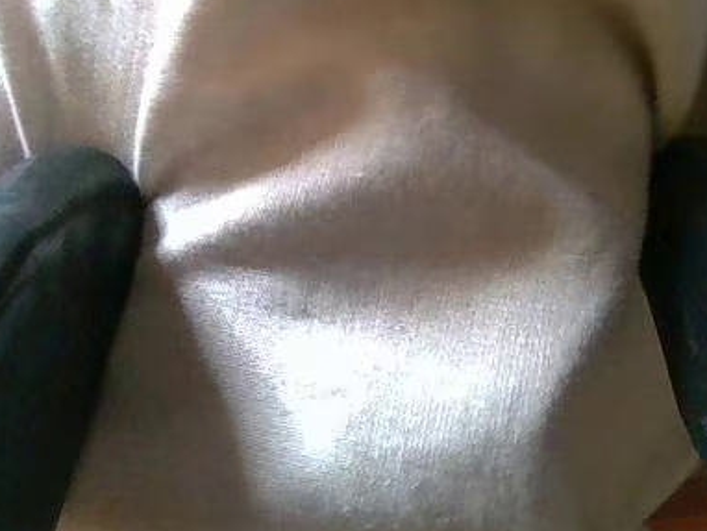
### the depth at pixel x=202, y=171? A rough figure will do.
Looks like 85 mm.

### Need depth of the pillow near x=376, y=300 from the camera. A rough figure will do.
Looks like 82 mm.

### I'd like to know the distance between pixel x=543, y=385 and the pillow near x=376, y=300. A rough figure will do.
I get 20 mm.

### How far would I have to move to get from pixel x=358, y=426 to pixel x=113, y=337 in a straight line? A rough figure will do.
~30 mm

